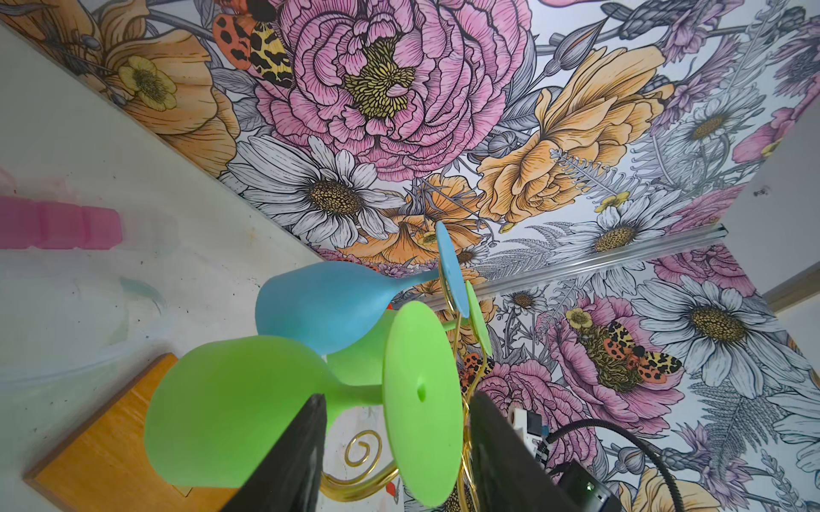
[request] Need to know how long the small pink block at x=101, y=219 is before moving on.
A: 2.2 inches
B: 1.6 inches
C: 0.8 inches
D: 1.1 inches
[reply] B: 1.6 inches
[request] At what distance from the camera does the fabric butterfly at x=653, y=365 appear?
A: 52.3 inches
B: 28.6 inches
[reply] B: 28.6 inches
